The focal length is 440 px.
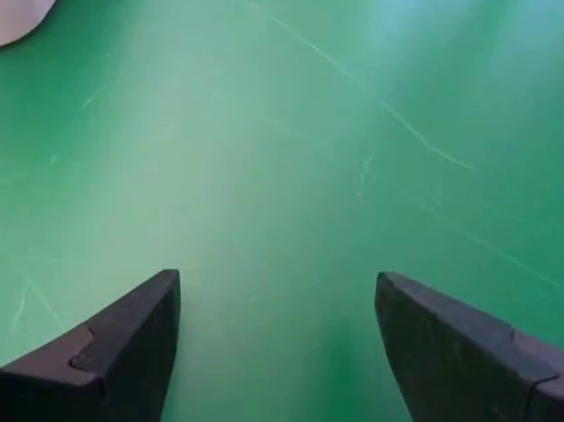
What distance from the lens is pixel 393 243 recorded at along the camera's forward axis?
0.143m

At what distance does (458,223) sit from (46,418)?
5.41 inches

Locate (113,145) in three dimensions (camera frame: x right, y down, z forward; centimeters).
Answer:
(-5.6, -2.2, 13.8)

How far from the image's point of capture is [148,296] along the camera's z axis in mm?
84

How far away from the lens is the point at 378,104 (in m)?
0.168

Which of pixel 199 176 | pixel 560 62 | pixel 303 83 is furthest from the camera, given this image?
pixel 560 62

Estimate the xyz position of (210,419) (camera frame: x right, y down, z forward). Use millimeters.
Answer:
(-19, 54, 110)

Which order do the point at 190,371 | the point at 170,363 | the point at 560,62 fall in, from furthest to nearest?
the point at 560,62
the point at 190,371
the point at 170,363

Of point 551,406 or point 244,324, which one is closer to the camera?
point 551,406

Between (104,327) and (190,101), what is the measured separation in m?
0.101

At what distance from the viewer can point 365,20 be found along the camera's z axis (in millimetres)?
187

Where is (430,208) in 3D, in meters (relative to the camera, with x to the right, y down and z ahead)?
(0.048, -0.001, 0.152)

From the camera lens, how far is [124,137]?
14.0cm

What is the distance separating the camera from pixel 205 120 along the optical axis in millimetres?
149

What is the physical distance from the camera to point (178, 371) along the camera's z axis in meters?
0.113

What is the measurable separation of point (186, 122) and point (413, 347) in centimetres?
10.0

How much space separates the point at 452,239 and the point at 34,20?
6.50 inches

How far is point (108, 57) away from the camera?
15.3 cm

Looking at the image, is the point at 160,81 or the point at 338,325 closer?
the point at 338,325

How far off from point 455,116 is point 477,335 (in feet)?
0.388

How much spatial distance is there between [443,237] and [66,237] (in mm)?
118

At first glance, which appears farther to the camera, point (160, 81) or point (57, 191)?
point (160, 81)

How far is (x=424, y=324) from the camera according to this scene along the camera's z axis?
0.281 feet
